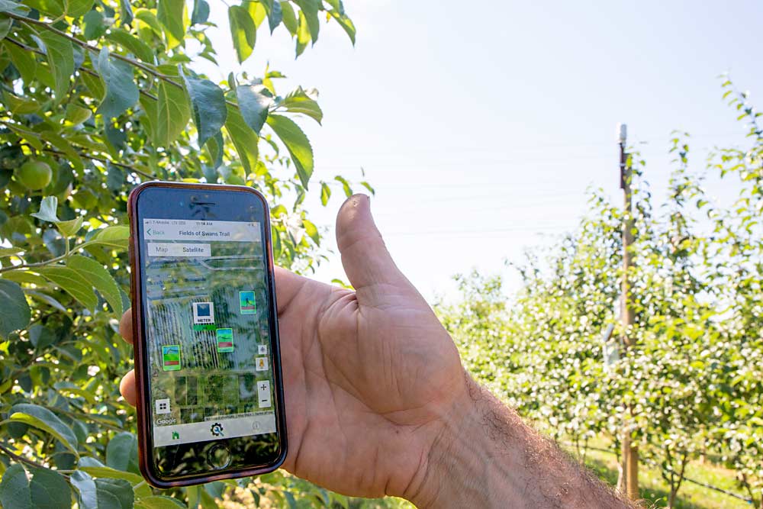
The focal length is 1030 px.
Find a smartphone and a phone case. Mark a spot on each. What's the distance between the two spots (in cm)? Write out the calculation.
Smartphone: at (204, 333), depth ≈ 48.9 cm
Phone case: at (141, 346), depth ≈ 47.1 cm
Gap across the image ≈ 2.6 cm
Depth gap = 48.9 − 47.1 = 1.8 cm
Straight-line distance = √(gap across the image² + depth gap²) = √(2.6² + 1.8²) = 3.2 cm
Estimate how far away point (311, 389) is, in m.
0.531
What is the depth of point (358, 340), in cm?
52.3
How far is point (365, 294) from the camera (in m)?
0.523
